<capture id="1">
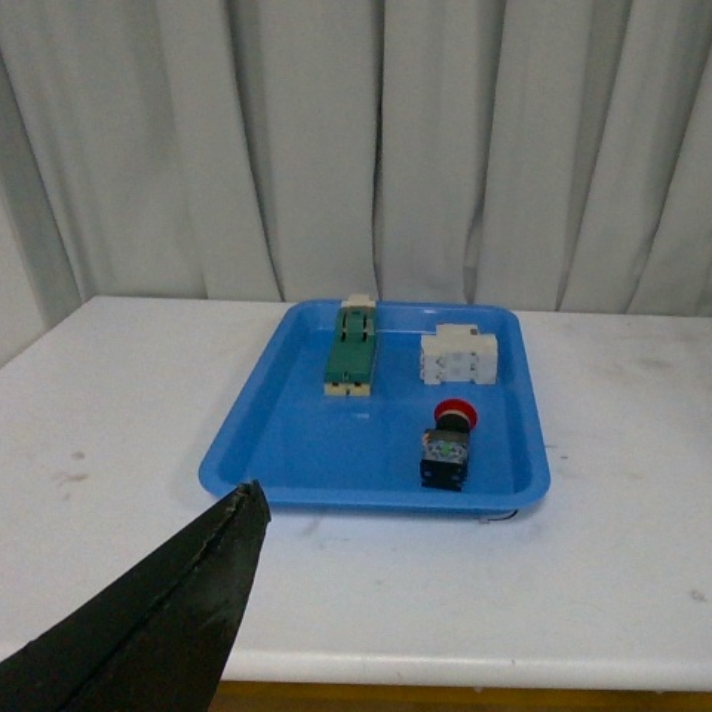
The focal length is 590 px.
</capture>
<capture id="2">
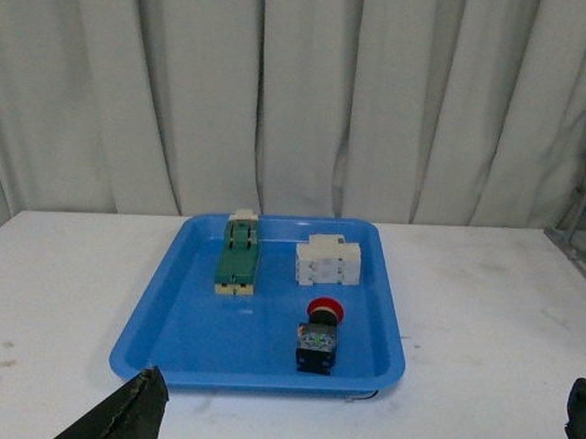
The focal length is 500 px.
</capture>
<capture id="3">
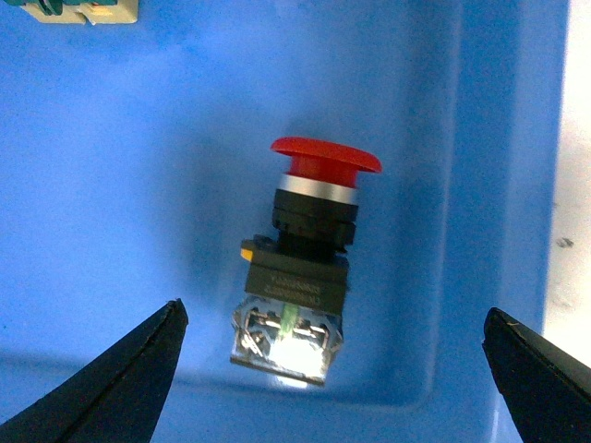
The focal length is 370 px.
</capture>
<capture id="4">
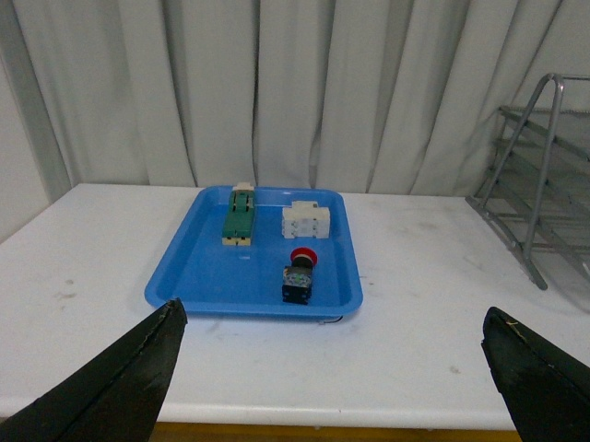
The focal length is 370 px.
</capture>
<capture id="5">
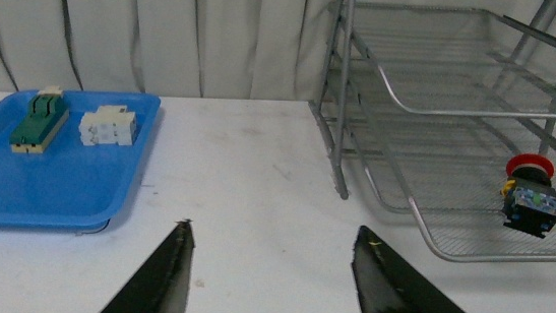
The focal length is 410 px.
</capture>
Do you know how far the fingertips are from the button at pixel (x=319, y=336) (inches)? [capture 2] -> About 15 inches straight-line.
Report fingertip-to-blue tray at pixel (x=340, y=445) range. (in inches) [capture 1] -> I'd put it at 17 inches.
